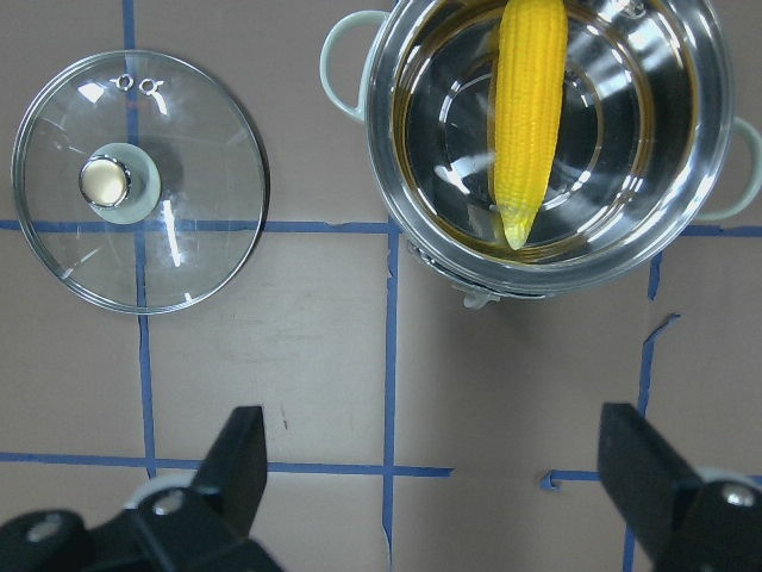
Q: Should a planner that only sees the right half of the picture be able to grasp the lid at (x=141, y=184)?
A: no
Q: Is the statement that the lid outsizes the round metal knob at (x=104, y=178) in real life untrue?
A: no
